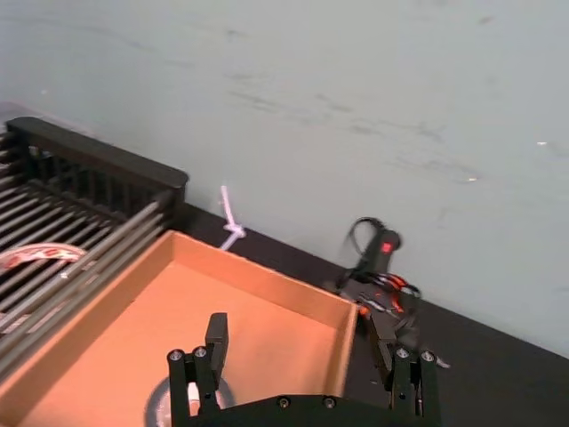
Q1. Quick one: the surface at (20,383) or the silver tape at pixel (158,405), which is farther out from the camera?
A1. The silver tape at pixel (158,405)

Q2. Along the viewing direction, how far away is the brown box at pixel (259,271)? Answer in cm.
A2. 34.3 cm

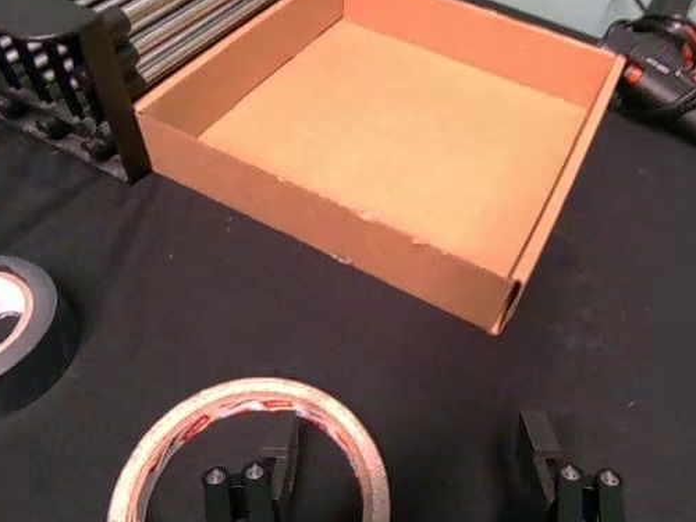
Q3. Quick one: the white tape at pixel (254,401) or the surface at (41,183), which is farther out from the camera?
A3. The surface at (41,183)

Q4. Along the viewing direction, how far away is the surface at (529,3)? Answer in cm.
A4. 42.1 cm

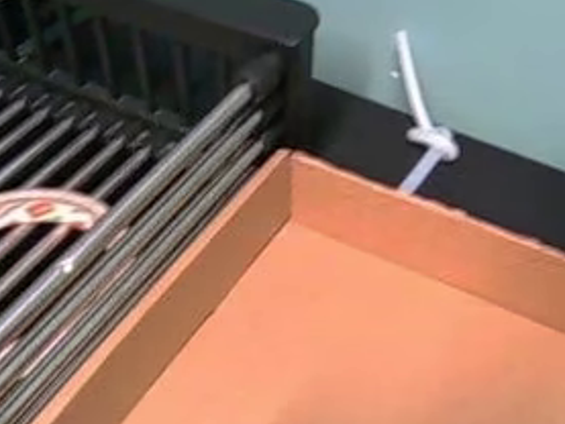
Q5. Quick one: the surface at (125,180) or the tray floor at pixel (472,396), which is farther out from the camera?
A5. The surface at (125,180)

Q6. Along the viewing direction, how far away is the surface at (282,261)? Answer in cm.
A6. 35.3 cm

